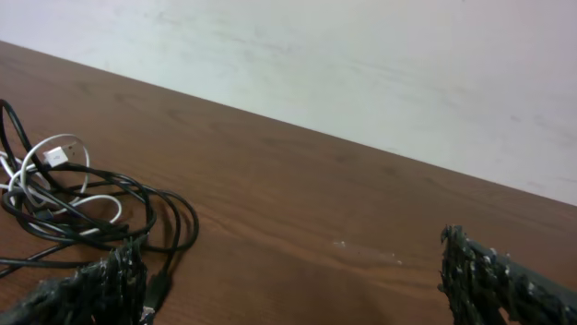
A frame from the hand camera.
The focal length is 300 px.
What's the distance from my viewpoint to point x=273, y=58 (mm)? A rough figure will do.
583 millimetres.
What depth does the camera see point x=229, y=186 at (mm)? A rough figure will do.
411 millimetres.
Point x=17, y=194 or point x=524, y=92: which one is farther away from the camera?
Point x=524, y=92.
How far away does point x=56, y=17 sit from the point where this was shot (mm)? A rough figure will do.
635 millimetres.
